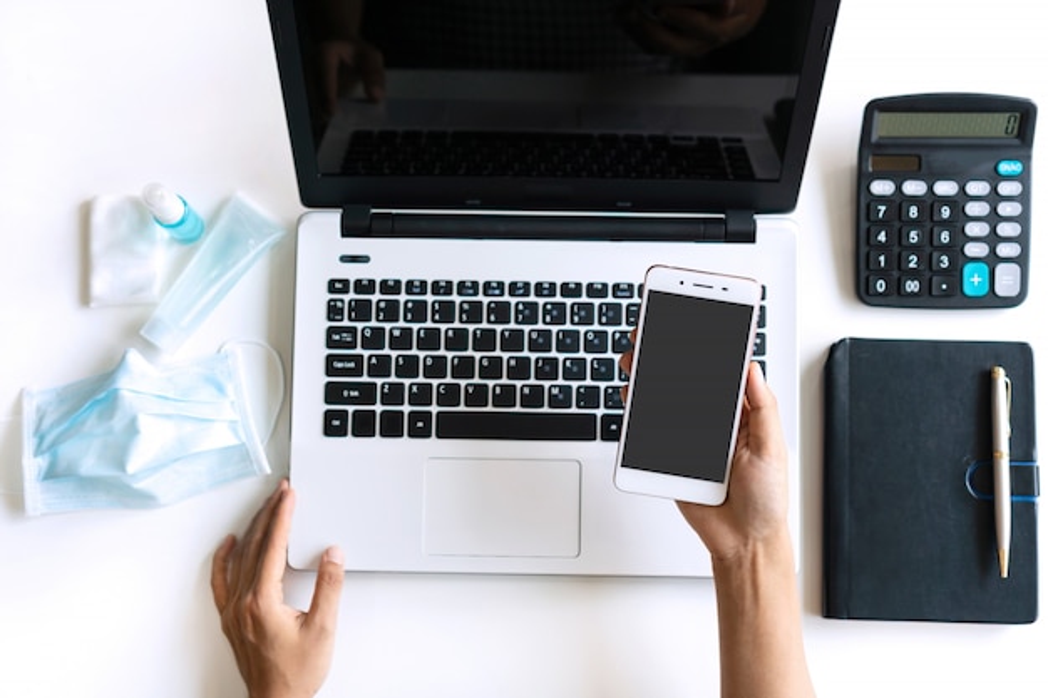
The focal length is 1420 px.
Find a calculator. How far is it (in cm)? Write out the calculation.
Pixel: (945, 201)
Edges: (934, 307), (955, 94)
Size in pixels = sqrt((955 - 934)**2 + (307 - 94)**2) = 214 px
Real size ~ 14.7 cm
Depth = focal length * real size / size in pixels = 1420 * 14.7 / 214 = 97.5 cm
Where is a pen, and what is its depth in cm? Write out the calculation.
Pixel: (1001, 462)
Edges: (998, 367), (1003, 578)
Size in pixels = sqrt((1003 - 998)**2 + (578 - 367)**2) = 211 px
Real size ~ 14.2 cm
Depth = focal length * real size / size in pixels = 1420 * 14.2 / 211 = 95.6 cm
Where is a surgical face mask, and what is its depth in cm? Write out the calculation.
Pixel: (139, 434)
Edges: (22, 461), (246, 414)
Size in pixels = sqrt((246 - 22)**2 + (461 - 414)**2) = 229 px
Real size ~ 15.8 cm
Depth = focal length * real size / size in pixels = 1420 * 15.8 / 229 = 98.0 cm
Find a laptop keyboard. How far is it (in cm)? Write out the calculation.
Pixel: (477, 359)
Edges: (327, 362), (765, 349)
Size in pixels = sqrt((765 - 327)**2 + (362 - 349)**2) = 438 px
Real size ~ 30.2 cm
Depth = focal length * real size / size in pixels = 1420 * 30.2 / 438 = 97.9 cm
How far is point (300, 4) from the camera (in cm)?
87.5
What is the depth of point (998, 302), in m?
0.977
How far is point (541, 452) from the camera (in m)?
0.973
